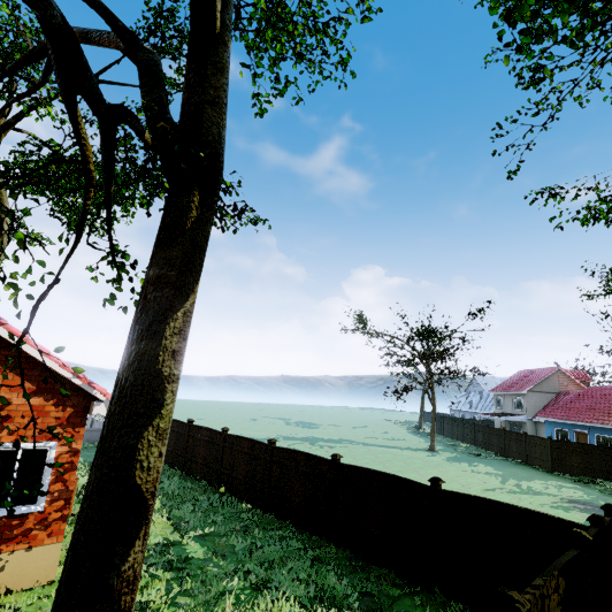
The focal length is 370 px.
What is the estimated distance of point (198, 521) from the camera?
11683mm

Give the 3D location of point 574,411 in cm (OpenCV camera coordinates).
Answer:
(2380, 938, 3235)

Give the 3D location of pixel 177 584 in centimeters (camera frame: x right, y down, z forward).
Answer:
(-286, 622, 813)

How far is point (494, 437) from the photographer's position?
35.0 m

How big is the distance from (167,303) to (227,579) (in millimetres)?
6774

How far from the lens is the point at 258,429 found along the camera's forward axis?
135 feet

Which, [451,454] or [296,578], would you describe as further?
[451,454]

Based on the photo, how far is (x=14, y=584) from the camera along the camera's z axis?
24.4 feet

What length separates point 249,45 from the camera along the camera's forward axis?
11326 millimetres

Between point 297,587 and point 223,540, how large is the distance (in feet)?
10.2

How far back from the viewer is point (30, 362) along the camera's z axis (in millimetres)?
8044

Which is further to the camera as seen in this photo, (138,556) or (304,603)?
(304,603)

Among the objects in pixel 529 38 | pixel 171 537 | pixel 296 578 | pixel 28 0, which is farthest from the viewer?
pixel 171 537

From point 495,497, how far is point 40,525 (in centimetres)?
1884

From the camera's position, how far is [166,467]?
61.8 ft

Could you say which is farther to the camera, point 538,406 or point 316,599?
point 538,406

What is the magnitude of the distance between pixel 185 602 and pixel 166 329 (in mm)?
5988

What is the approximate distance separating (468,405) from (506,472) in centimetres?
4172

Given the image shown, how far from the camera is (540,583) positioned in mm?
4347

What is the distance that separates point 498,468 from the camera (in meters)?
26.5

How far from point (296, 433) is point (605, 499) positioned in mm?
27394

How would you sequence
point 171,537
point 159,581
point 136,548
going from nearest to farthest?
point 136,548
point 159,581
point 171,537

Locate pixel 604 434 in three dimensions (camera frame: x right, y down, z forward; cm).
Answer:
(2293, 990, 2800)
